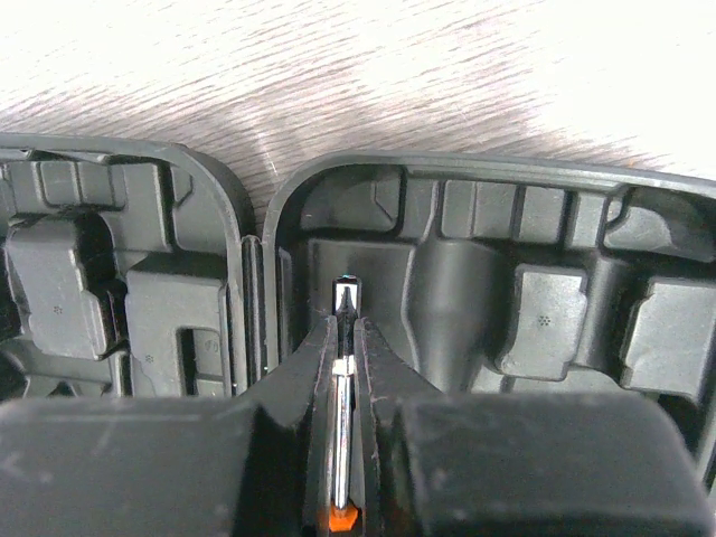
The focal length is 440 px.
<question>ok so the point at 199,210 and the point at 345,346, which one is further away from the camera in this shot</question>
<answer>point at 199,210</answer>
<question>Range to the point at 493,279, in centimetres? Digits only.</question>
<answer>14.5</answer>
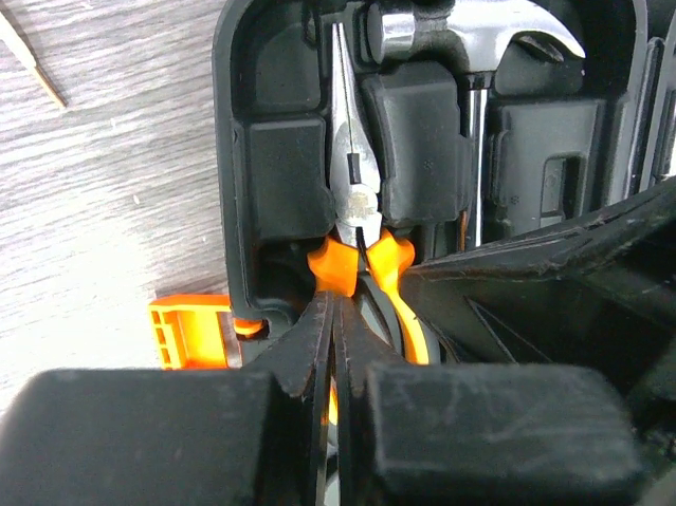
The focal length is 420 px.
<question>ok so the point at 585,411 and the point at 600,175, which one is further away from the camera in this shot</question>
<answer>point at 600,175</answer>
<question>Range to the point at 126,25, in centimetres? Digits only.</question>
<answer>13.4</answer>
